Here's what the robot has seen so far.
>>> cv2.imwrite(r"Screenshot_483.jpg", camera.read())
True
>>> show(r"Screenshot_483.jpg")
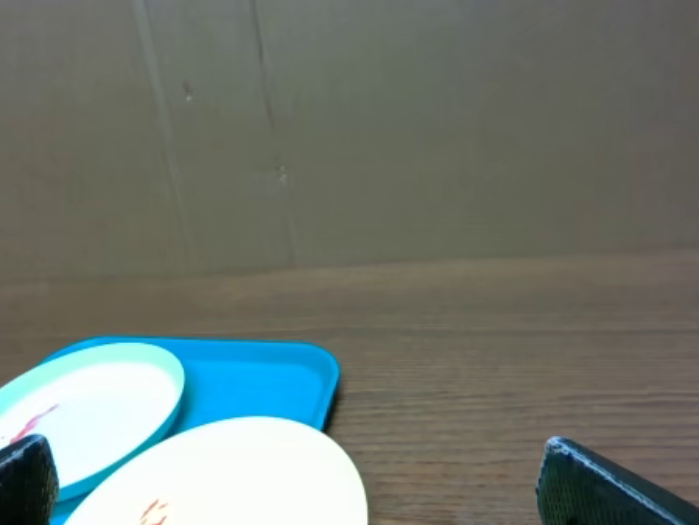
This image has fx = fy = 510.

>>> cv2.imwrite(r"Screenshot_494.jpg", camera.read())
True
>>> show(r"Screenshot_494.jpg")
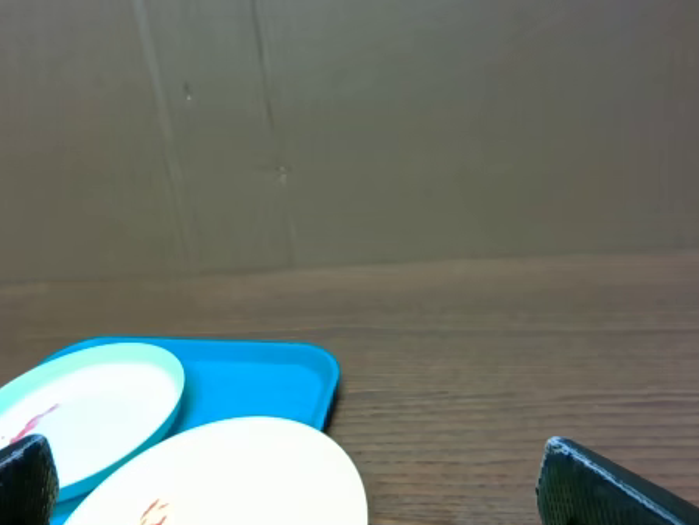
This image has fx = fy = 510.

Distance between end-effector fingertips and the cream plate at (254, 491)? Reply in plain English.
9.4 inches, roughly.
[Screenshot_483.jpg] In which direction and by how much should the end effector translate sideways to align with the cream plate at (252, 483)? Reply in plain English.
1.1 inches left or so.
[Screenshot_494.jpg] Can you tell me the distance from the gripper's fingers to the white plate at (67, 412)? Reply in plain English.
Approximately 15.8 inches.
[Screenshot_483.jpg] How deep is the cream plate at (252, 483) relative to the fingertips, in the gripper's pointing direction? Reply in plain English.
The cream plate at (252, 483): 6.4 inches.
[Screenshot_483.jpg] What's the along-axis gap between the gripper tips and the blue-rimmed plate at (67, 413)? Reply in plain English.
Estimated 10.7 inches.
